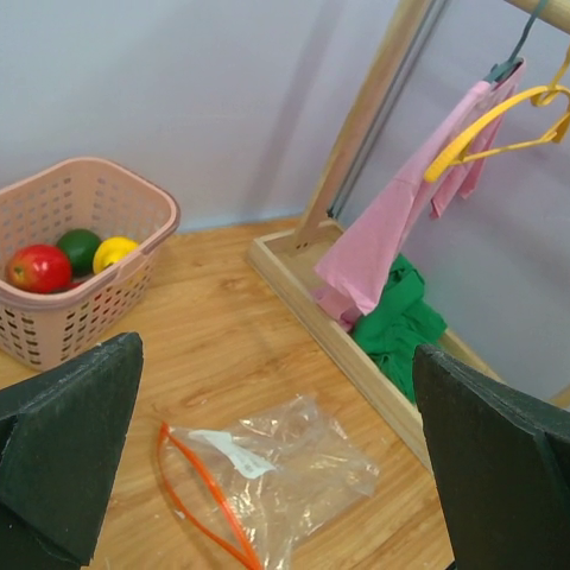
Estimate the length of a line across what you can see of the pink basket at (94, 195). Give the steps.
True size ≈ 22.7 cm
Edge pixels: (23, 180), (111, 323)
Size in pixels = √((111 - 23)² + (323 - 180)²) = 168 px
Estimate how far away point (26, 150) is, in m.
0.654
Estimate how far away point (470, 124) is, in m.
0.542
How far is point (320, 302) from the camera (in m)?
0.797
